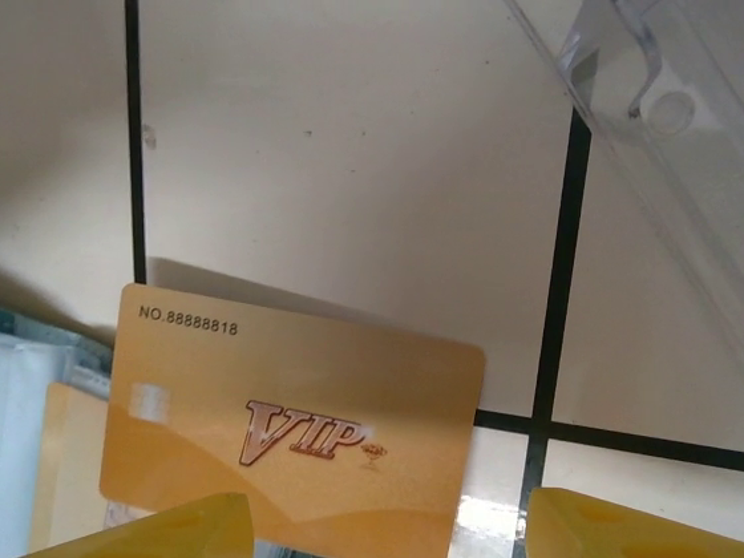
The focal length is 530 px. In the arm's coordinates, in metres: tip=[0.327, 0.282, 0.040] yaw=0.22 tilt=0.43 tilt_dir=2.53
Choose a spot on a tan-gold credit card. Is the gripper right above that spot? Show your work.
Tan-gold credit card: pixel (295, 425)
Spot straight below the gripper: (417, 468)
Offset right in the picture ~ -0.028 m
Offset up in the picture ~ 0.008 m
Picture right, in the arm's axes = (cos(yaw), sin(yaw)) = (cos(0.22), sin(0.22)) = (0.976, 0.218)
Picture up, in the arm's axes = (-sin(yaw), cos(yaw)) = (-0.218, 0.976)
Move = offset right * picture right + offset up * picture up = -0.028 * (0.976, 0.218) + 0.008 * (-0.218, 0.976) = (-0.029, 0.002) m
Target = tip + move = (0.327, 0.282) + (-0.029, 0.002) = (0.298, 0.284) m
Length of the move = sqrt((-0.029)**2 + 0.002**2) = 0.029 m
Lined up (within 0.02 m)? 0.029 >= 0.02, so no
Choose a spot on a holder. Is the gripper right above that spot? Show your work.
Holder: pixel (5, 439)
Spot straight below the gripper: (417, 468)
Offset right in the picture ~ -0.113 m
Offset up in the picture ~ -0.001 m
Picture right, in the arm's axes = (cos(yaw), sin(yaw)) = (cos(0.22), sin(0.22)) = (0.976, 0.218)
Picture up, in the arm's axes = (-sin(yaw), cos(yaw)) = (-0.218, 0.976)
Move = offset right * picture right + offset up * picture up = -0.113 * (0.976, 0.218) + (-0.001) * (-0.218, 0.976) = (-0.110, -0.026) m
Target = tip + move = (0.327, 0.282) + (-0.110, -0.026) = (0.217, 0.256) m
Length of the move = sqrt((-0.110)**2 + (-0.026)**2) = 0.113 m
Lined up (within 0.02 m)? 0.113 >= 0.02, so no
